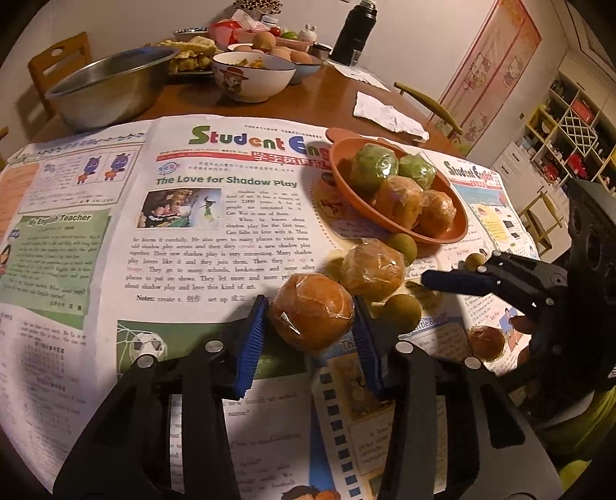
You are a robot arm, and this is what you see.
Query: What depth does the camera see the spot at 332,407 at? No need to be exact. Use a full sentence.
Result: From the look of it, the spot at 332,407 is 4 inches from the camera.
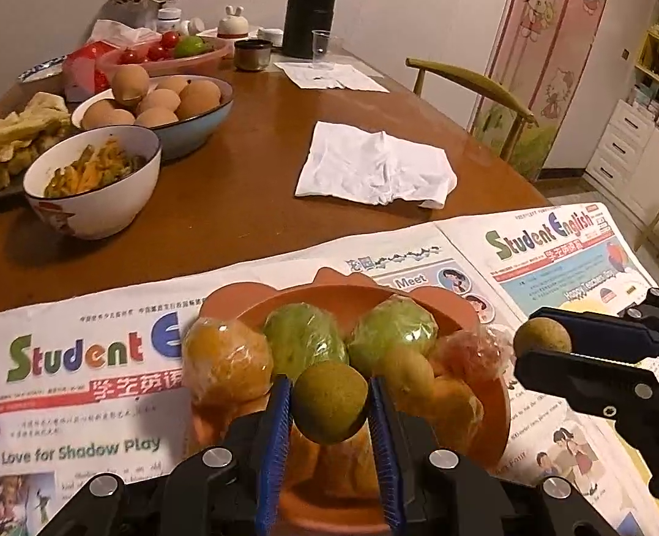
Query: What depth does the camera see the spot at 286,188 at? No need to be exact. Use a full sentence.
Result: From the look of it, the spot at 286,188 is 13 inches from the camera.
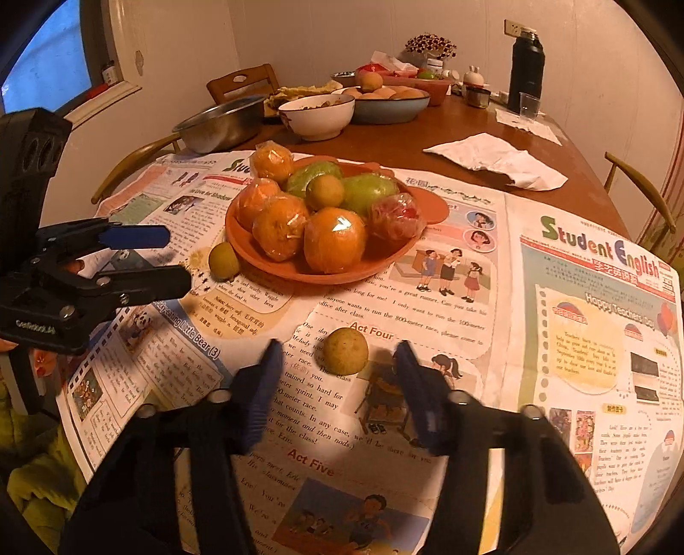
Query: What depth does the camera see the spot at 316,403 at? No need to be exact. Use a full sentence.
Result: From the look of it, the spot at 316,403 is 5 inches from the camera.
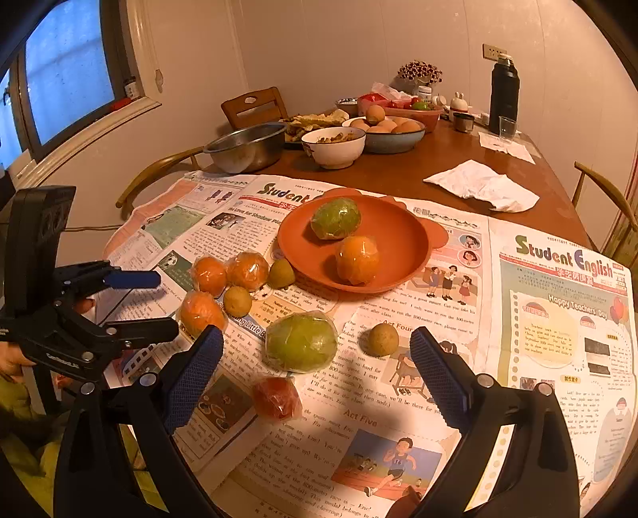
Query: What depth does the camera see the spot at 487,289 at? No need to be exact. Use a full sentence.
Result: From the look of it, the spot at 487,289 is 7 inches from the camera.
